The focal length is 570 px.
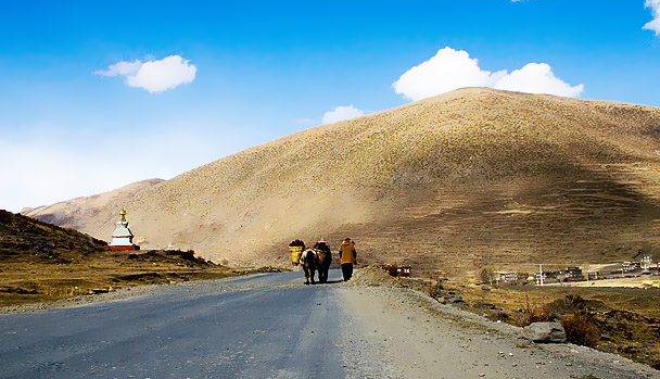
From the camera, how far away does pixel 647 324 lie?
17010mm

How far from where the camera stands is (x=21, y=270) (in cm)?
3406

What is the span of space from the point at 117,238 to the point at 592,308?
50.2 metres

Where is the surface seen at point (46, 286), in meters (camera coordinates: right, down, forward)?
(-12.71, 4.32, 25.49)

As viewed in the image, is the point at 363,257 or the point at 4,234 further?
the point at 363,257

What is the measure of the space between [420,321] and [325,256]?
17.1 metres

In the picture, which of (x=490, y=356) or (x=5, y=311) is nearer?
(x=490, y=356)

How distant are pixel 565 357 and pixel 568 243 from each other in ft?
227

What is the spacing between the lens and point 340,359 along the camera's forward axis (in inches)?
297

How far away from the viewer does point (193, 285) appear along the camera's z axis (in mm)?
30084

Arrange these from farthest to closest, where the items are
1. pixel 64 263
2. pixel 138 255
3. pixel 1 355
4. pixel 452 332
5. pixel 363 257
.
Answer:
pixel 363 257 > pixel 138 255 > pixel 64 263 > pixel 452 332 > pixel 1 355

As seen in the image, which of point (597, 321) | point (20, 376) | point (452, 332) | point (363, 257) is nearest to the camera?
point (20, 376)

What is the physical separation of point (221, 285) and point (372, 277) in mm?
7625

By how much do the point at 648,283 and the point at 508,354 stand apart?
3457 centimetres

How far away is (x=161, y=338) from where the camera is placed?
9.29 metres

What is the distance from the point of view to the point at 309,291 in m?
22.0

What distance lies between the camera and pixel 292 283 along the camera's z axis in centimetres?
2853

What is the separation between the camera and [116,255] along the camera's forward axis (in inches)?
2073

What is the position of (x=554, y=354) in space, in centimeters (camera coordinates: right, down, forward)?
(316, 233, 831)

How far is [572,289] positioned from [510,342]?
30.4m

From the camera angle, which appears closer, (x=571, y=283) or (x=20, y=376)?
(x=20, y=376)

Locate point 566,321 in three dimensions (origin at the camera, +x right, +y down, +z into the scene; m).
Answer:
(4.22, 2.36, 10.50)

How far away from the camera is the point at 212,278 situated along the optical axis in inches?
1657
